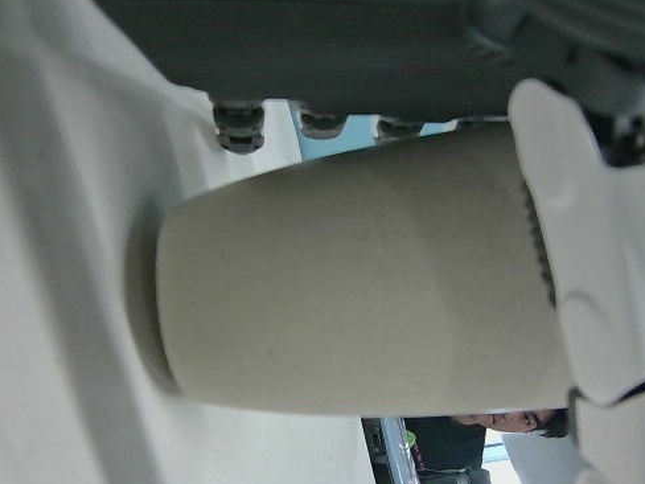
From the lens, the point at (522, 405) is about 12.0cm away.
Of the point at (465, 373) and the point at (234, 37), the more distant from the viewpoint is the point at (465, 373).
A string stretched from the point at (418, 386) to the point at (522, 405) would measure 2.1cm.
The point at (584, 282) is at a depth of 7.9cm.
